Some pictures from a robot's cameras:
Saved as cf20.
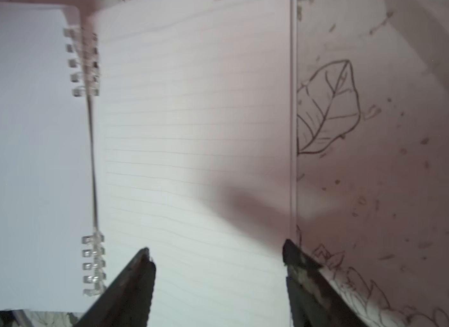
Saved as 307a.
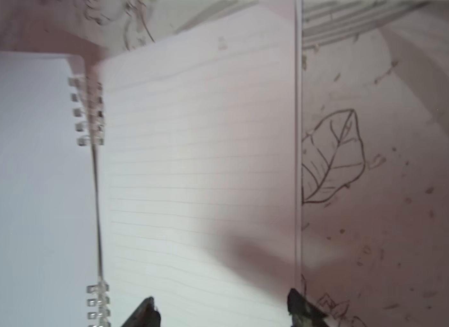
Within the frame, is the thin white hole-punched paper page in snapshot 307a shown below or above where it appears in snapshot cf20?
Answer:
Below.
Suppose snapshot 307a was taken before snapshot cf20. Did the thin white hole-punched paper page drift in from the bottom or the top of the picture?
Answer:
The bottom.
